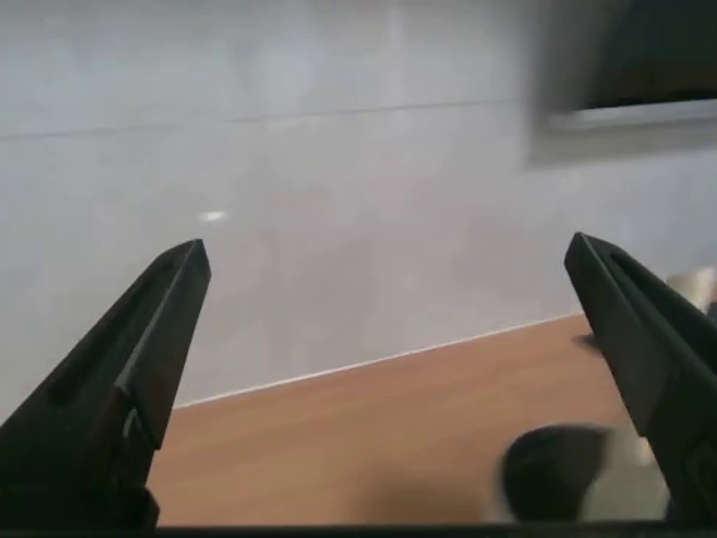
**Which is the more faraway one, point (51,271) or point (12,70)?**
Point (51,271).

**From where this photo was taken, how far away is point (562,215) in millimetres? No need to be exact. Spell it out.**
Seven hundred ninety-nine millimetres.

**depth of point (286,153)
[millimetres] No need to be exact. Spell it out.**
Five hundred ninety-five millimetres.

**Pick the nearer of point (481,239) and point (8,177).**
Point (8,177).

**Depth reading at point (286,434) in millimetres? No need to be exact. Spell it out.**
Five hundred ninety-nine millimetres.

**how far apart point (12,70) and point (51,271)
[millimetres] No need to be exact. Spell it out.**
Two hundred twelve millimetres.

